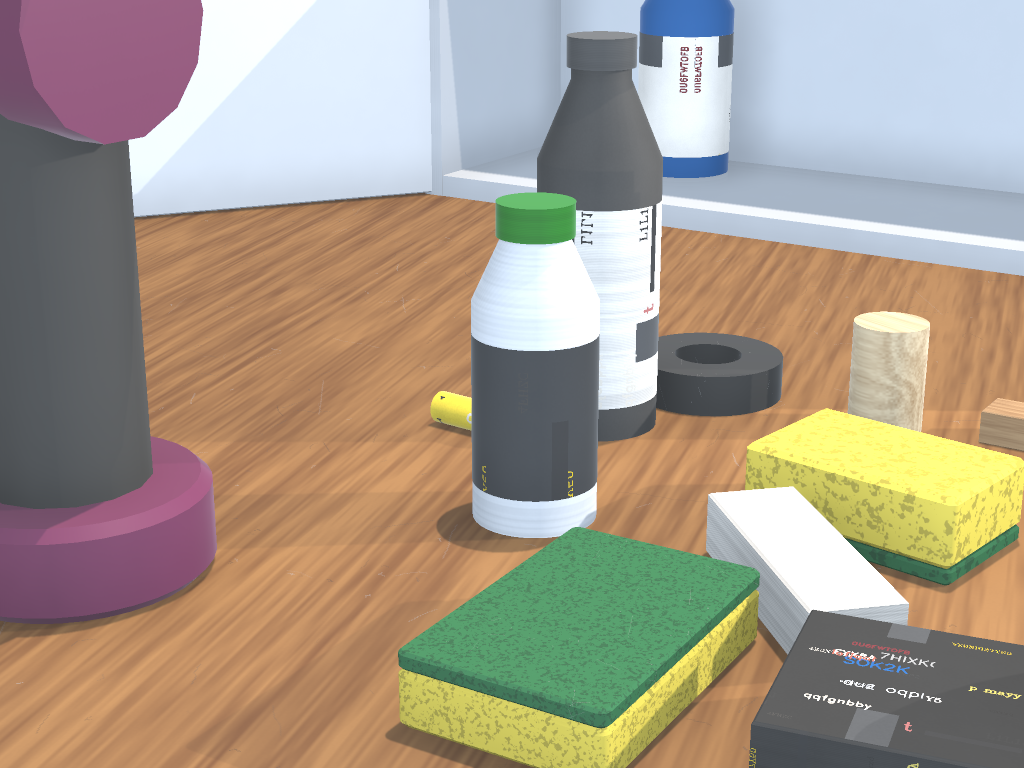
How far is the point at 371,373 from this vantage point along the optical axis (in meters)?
0.822

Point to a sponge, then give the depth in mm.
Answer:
(896, 491), 594 mm

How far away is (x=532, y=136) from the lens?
131.2cm

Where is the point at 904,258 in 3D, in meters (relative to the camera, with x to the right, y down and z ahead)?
(0.246, -0.079, 1.039)

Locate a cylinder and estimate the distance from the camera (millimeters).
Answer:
[889, 368], 722 millimeters

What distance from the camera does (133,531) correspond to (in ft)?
1.836

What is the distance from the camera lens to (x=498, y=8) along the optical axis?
124.1 centimetres

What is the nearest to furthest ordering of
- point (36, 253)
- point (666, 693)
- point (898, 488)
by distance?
point (666, 693), point (36, 253), point (898, 488)

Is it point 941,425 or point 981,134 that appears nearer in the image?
point 941,425

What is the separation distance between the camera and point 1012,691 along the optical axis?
0.460 metres

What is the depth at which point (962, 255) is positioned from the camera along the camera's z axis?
3.340 feet

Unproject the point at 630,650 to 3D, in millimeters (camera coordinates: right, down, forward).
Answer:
(35, 79, 489)

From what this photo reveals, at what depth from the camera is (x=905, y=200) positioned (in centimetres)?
113.3

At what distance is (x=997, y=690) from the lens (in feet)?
1.509

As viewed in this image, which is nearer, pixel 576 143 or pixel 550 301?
pixel 550 301

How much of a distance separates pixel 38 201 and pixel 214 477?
186 millimetres

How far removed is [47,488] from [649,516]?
0.753 feet

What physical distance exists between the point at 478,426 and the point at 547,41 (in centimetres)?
73.6

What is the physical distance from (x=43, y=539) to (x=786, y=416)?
1.162 ft
